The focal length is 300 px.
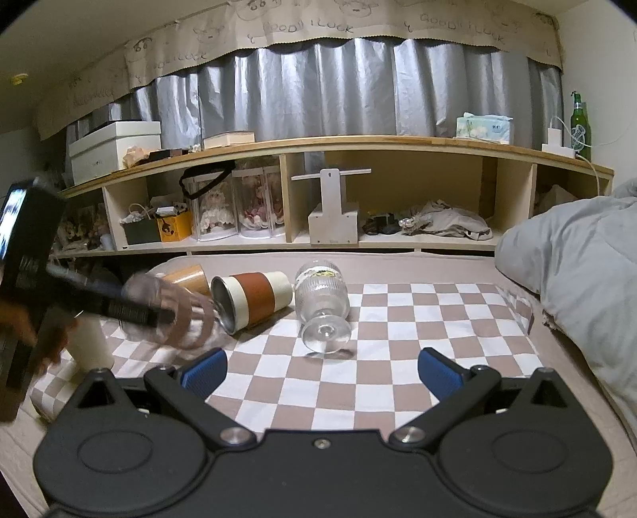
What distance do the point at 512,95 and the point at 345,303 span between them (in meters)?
1.03

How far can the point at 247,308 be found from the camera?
0.38 meters

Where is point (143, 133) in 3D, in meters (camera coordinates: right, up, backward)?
(-0.670, 0.525, -0.849)

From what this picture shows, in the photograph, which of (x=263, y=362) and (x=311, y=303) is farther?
(x=311, y=303)

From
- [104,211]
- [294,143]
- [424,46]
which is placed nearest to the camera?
[294,143]

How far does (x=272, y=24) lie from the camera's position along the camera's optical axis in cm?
76.4

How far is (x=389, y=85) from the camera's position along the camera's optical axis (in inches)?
33.61

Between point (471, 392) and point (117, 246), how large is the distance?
3.883ft

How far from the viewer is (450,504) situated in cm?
3.5

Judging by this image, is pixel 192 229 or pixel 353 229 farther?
pixel 192 229

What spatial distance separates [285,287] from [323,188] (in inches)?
15.45

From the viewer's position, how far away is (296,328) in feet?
1.33

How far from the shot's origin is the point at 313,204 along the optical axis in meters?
0.96

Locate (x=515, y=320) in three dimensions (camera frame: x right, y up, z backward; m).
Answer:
(0.278, -0.066, -0.367)

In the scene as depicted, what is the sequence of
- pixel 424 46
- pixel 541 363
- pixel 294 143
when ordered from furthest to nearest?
pixel 424 46 > pixel 294 143 > pixel 541 363

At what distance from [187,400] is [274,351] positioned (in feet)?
1.00

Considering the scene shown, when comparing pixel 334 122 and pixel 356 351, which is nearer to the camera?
pixel 356 351

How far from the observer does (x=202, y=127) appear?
1.03 meters

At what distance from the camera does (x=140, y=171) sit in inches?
29.96

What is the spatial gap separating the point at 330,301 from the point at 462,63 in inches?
39.87

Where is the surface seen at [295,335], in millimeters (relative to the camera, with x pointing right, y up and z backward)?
(-40, -80, -391)

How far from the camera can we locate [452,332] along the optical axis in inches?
14.28

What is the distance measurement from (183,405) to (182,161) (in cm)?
85.8
